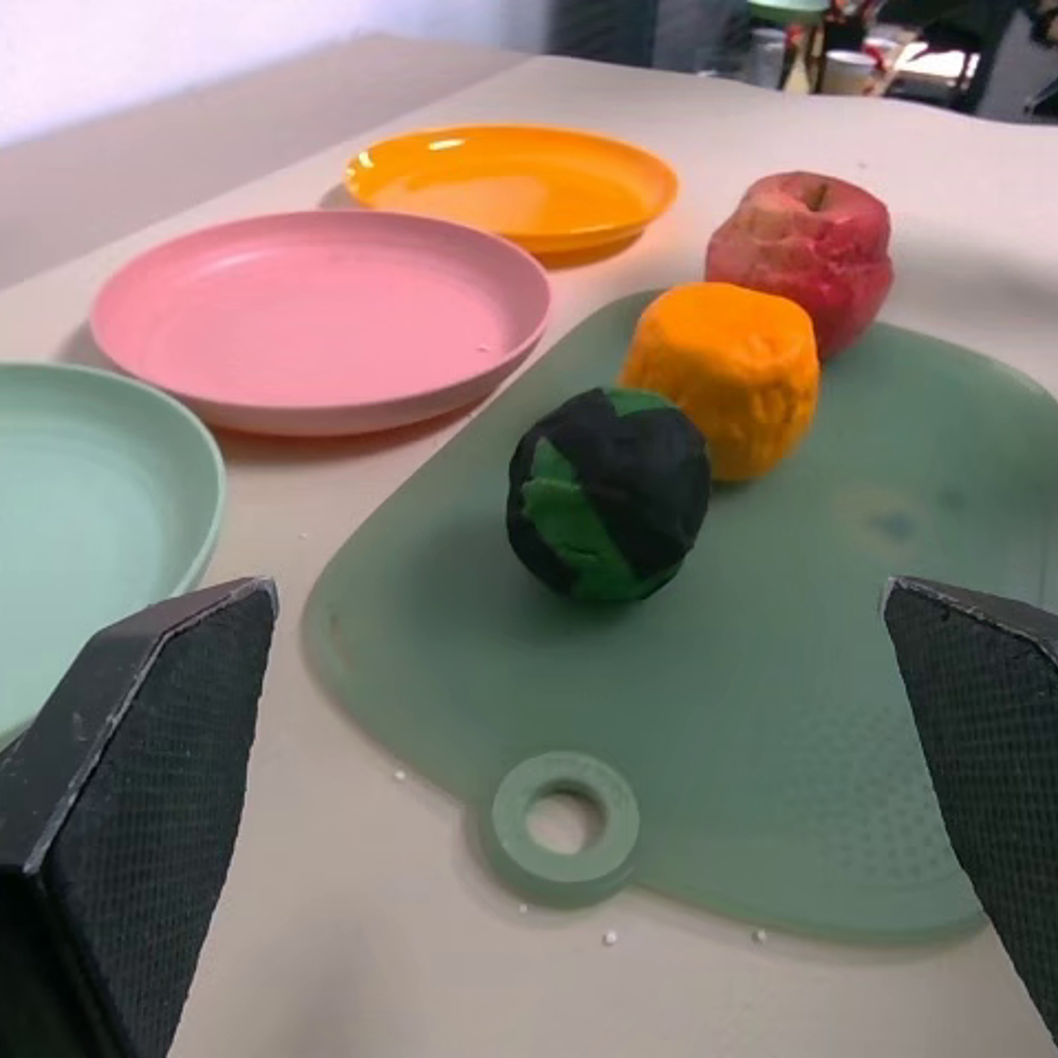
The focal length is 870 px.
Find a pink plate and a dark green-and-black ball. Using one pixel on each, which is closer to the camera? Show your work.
Pink plate: at (331, 320), depth ≈ 38.6 cm
Dark green-and-black ball: at (611, 472), depth ≈ 22.5 cm
Comparison: 22.5 < 38.6
Answer: dark green-and-black ball
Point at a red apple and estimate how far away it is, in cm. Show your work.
Location: (805, 236)
Opposite edges: (742, 201), (881, 302)
Apparent size = sqrt((881 - 742)^2 + (302 - 201)^2) = 172 px
Actual size ≈ 7.0 cm
Depth = focal length * actual size / apparent size = 870 * 7.0 / 172 = 35.4 cm
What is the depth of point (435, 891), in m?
0.189
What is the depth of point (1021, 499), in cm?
30.6
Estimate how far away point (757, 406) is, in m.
0.278
